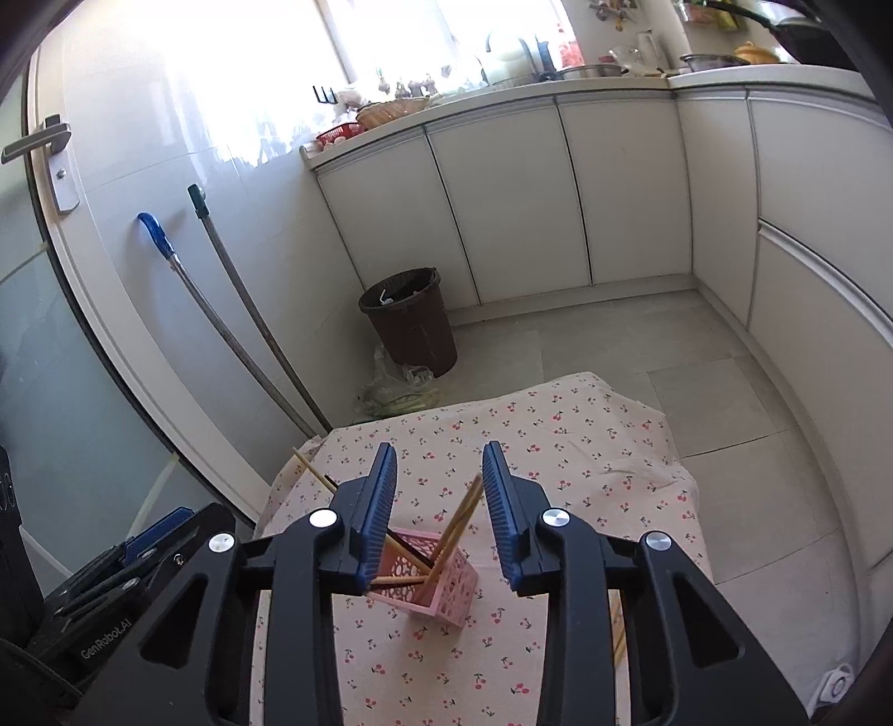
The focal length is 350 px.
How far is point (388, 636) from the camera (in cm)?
29.4
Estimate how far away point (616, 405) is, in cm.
46.4
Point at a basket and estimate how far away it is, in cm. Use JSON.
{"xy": [373, 114], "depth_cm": 90.7}
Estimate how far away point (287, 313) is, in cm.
82.5
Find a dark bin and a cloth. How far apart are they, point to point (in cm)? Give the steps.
Dark bin: at (413, 331), depth ≈ 98.0 cm
Cloth: at (603, 457), depth ≈ 39.2 cm
Difference in the image plane ≈ 35.7 cm
Depth difference = 98.0 − 39.2 = 58.8 cm
Distance = √(difference in the image plane² + depth difference²) = √(35.7² + 58.8²) = 68.8 cm
